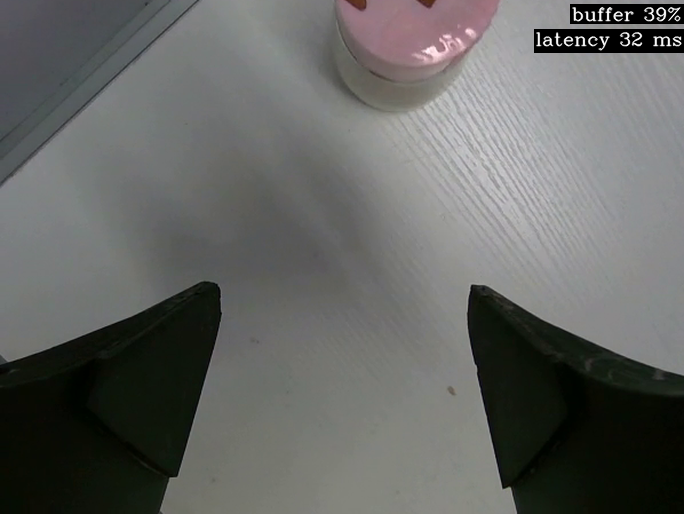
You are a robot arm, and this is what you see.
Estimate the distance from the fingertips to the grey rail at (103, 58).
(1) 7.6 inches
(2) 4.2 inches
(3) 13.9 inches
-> 1
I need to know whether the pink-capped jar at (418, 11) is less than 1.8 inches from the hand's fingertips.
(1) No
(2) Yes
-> 1
